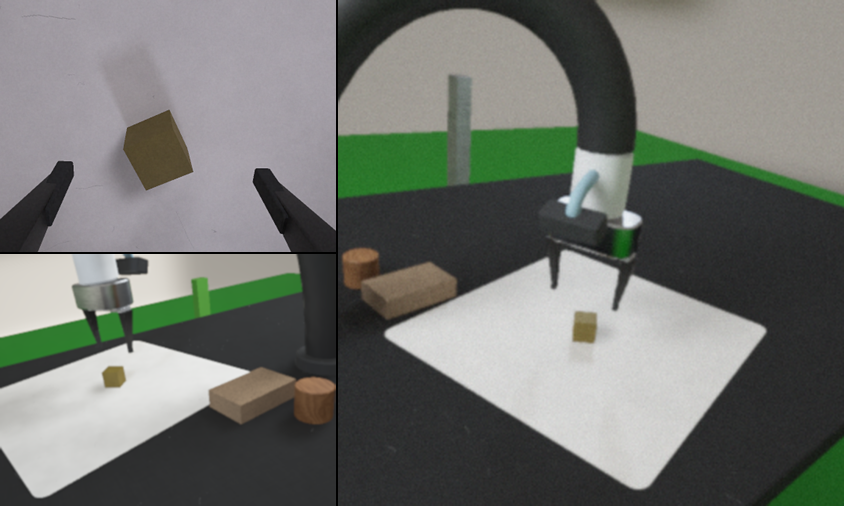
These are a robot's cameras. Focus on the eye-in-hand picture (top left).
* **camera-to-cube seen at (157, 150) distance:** 15.6 centimetres
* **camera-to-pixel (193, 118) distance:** 18.0 centimetres
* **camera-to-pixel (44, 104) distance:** 17.1 centimetres
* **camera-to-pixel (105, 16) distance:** 15.4 centimetres
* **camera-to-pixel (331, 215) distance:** 21.5 centimetres
